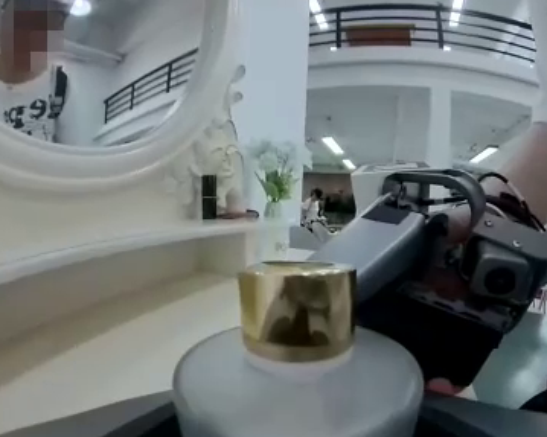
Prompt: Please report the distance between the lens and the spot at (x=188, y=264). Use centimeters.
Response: Roughly 39.0 cm.

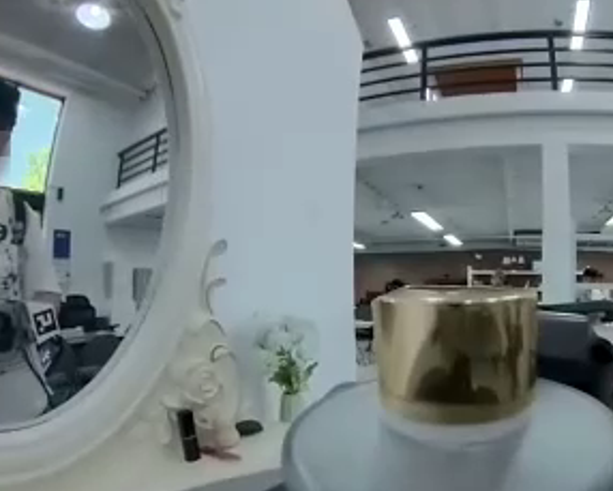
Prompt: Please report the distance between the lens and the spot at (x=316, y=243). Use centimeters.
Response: Roughly 90.5 cm.

